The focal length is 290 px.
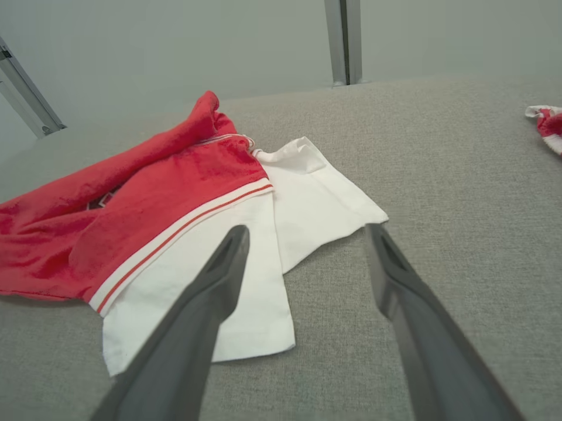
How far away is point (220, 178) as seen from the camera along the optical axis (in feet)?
0.83

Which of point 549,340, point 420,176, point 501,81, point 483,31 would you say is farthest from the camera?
point 483,31

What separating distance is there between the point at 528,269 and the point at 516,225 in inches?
1.37

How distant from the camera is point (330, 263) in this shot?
0.665ft

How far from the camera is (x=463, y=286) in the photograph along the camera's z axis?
0.564ft

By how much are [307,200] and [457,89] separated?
269mm

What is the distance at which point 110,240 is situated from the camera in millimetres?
229

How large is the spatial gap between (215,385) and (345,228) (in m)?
0.13

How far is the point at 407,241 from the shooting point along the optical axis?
0.20m

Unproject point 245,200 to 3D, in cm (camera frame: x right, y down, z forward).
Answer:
(-2.9, -0.8, 23.7)

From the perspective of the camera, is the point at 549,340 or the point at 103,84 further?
the point at 103,84

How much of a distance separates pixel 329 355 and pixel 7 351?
25.4 centimetres

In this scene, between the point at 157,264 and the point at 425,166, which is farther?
the point at 425,166

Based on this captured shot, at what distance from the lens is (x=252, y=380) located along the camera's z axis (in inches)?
6.78

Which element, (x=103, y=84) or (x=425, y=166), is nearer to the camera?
(x=425, y=166)

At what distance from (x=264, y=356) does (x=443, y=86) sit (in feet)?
1.24

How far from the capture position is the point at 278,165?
0.887 feet

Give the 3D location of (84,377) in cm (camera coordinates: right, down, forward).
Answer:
(-13.5, 11.5, 20.0)

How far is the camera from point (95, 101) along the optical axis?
956mm

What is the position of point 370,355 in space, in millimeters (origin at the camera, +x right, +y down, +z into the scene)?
(51, 83, 163)

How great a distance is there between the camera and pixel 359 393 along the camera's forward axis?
155 millimetres

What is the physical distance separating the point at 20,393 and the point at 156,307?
0.12 metres

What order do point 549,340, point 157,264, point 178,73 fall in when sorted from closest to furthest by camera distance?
1. point 549,340
2. point 157,264
3. point 178,73
